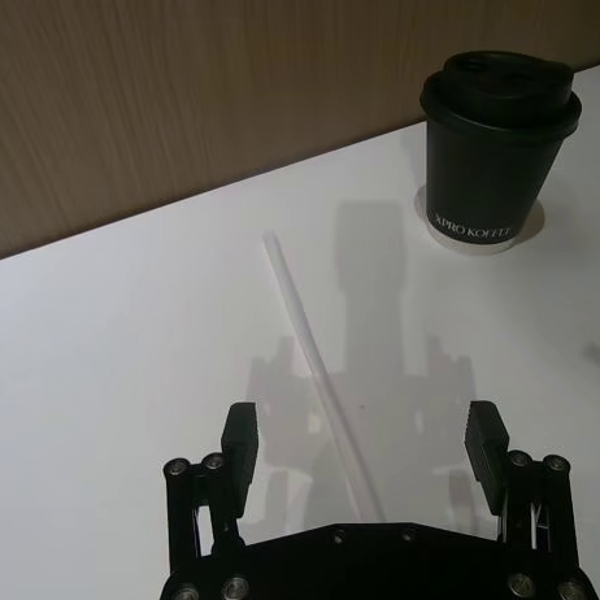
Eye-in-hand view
**Question:** Would you mind estimating how wide the black cup is? Answer in m.
**Answer:** 0.073 metres

**Question:** I'd like the real length of the black cup, please. Answer in m.
**Answer:** 0.115 metres

**Question:** So how far away from us is the black cup in this picture? Answer in m.
**Answer:** 0.266 metres

**Question:** From this vantage point, how far off is the white straw? Answer in m.
**Answer:** 0.228 metres

